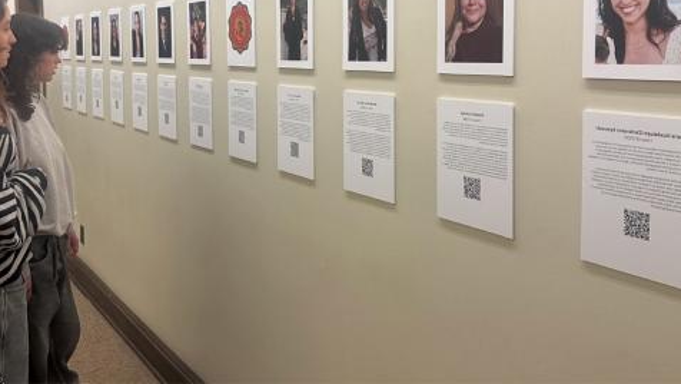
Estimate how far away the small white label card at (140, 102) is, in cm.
357.4
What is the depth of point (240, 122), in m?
2.590
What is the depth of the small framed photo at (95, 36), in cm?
416.6
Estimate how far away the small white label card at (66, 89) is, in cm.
493.4
